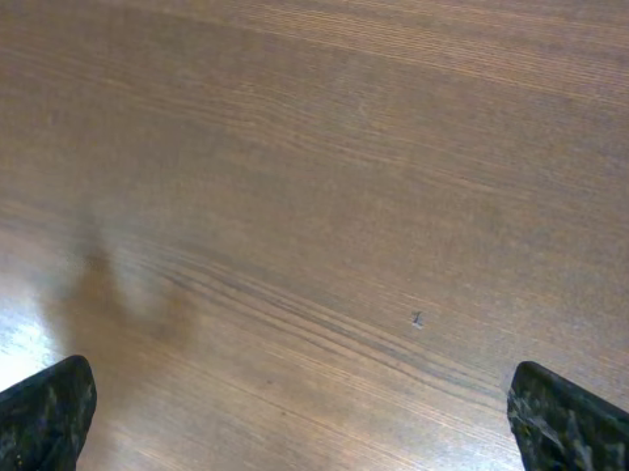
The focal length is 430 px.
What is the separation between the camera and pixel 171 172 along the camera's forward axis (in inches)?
17.09

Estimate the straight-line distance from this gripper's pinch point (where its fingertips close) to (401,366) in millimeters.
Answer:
308

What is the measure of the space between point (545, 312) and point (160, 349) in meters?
0.360

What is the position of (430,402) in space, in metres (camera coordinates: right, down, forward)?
(0.101, 0.146, 0.375)

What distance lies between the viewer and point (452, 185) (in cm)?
37.9

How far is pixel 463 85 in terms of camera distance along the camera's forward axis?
14.98 inches

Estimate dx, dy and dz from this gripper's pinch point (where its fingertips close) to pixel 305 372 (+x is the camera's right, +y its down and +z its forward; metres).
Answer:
(-0.005, 0.093, 0.303)

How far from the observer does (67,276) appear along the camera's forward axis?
1.488 ft

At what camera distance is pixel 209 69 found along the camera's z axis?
43.1 centimetres

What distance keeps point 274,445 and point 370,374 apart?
0.378 ft

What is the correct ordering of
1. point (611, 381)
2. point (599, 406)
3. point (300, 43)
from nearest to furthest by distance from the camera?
point (599, 406), point (611, 381), point (300, 43)

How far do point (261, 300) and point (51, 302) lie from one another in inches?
9.53

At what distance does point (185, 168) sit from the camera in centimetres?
43.1

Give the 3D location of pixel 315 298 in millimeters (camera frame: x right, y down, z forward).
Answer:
(0, 59, 399)

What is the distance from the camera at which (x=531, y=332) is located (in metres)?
0.361

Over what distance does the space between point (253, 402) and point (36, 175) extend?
347 millimetres

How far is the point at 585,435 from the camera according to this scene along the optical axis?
0.072m

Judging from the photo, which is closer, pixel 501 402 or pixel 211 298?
pixel 501 402

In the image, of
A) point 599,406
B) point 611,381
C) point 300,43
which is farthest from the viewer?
point 300,43

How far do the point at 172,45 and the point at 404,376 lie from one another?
0.403m

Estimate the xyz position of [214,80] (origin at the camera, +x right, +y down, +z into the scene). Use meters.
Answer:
(-0.102, -0.158, 0.429)

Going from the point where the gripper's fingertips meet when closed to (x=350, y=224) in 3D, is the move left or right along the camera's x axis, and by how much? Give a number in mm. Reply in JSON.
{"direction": "right", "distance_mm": 36}

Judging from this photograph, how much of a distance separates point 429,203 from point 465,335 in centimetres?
11.9

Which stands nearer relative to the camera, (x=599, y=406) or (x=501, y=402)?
(x=599, y=406)

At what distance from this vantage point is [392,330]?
15.11 inches

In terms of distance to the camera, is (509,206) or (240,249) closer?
(509,206)

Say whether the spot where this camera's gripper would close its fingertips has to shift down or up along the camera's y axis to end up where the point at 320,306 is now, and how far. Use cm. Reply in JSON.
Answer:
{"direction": "down", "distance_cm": 3.2}
